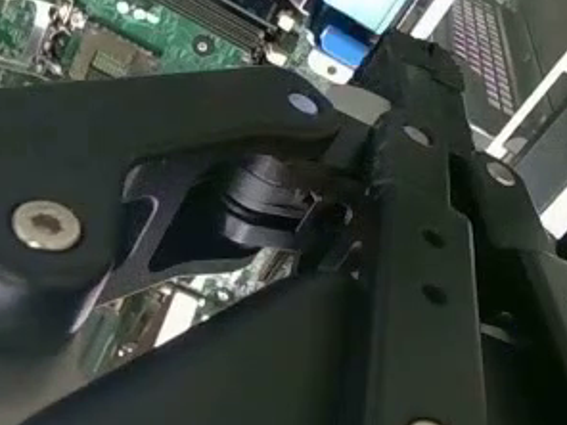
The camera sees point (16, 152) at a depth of 8.0cm.
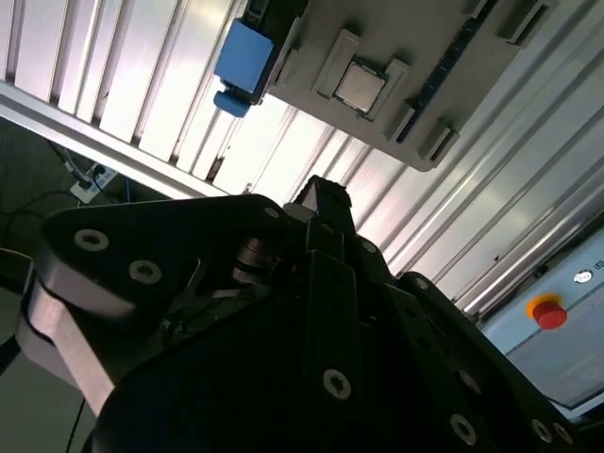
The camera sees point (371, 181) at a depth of 37.8cm.
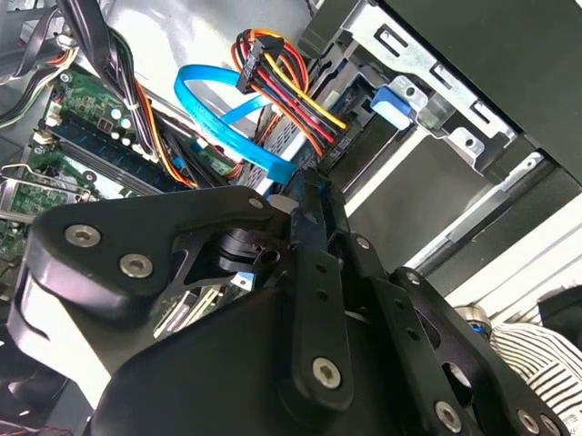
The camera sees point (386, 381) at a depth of 7.6cm.
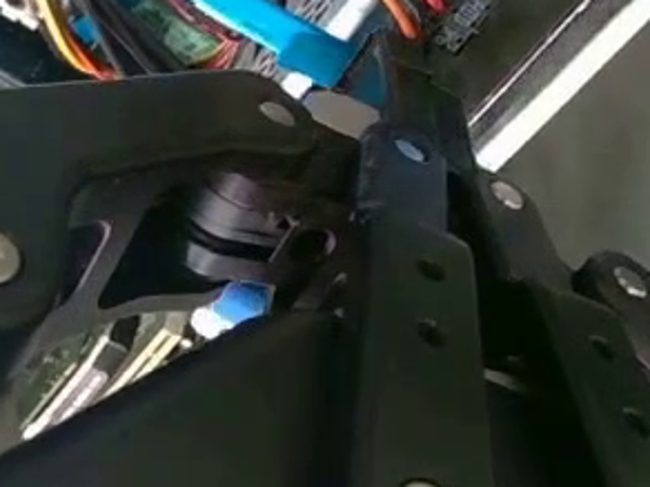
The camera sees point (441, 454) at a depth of 7.1cm.
